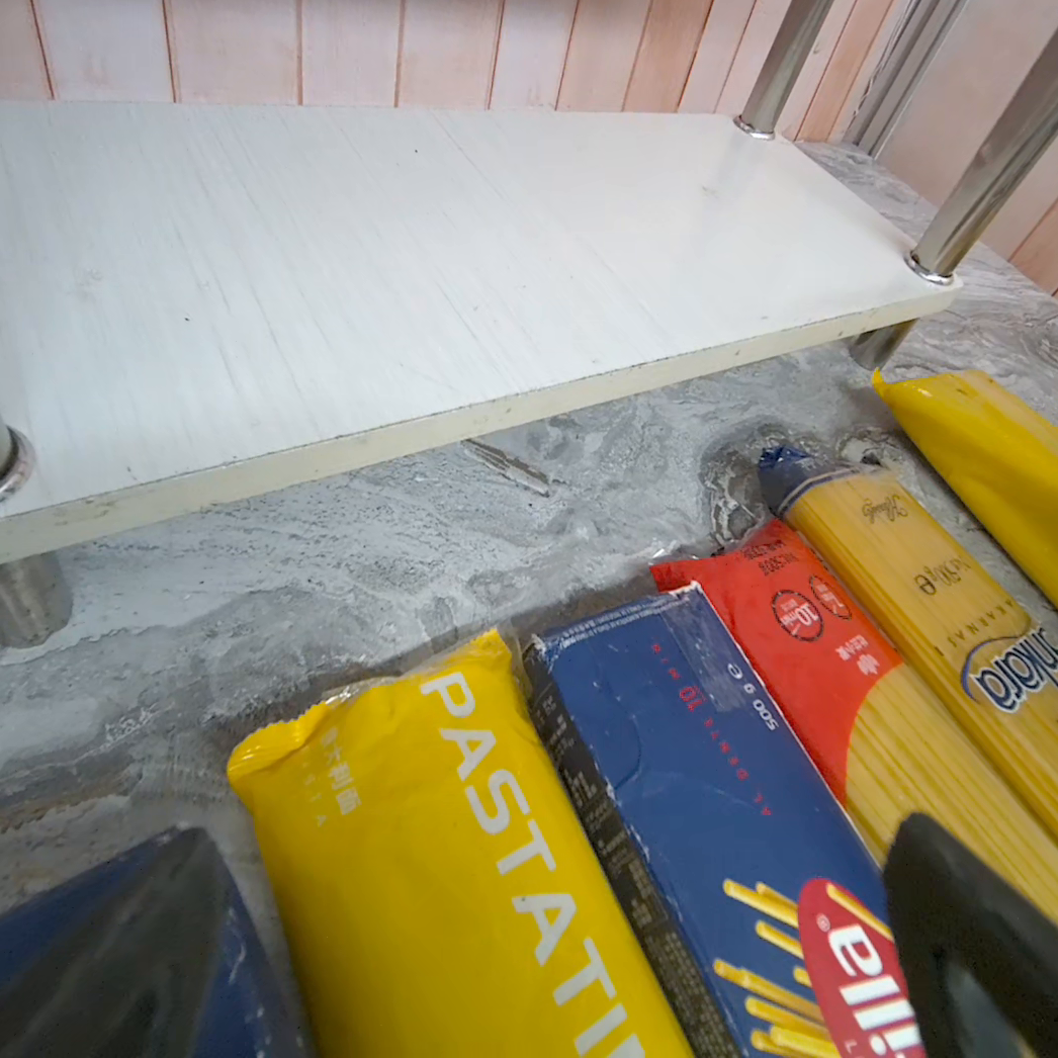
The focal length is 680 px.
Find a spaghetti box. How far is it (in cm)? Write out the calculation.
Position in the image: (665, 792)
Opposite edges: (620, 902), (833, 795)
Span in pixels = sqrt((833 - 620)**2 + (902 - 795)**2) = 238 px
True span ~ 7.0 cm
Depth = focal length * true span / span in pixels = 680 * 7.0 / 238 = 20.0 cm
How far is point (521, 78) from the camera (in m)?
0.539
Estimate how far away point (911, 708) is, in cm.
24.3
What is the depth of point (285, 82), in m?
0.454
